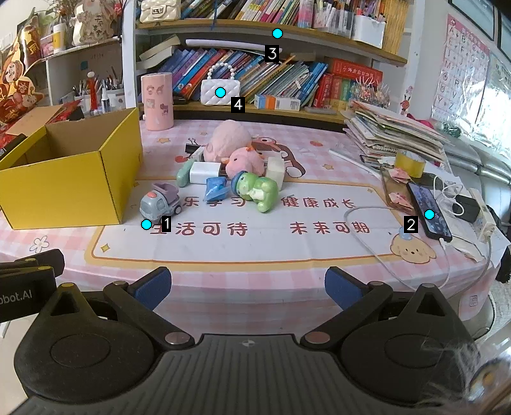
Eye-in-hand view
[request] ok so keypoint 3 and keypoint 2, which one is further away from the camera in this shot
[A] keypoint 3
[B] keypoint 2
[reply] A
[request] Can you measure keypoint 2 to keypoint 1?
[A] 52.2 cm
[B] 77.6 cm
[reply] A
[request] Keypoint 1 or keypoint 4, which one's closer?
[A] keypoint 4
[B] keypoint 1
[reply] B
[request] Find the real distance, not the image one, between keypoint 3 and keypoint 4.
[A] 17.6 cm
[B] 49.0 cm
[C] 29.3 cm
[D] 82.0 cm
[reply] C
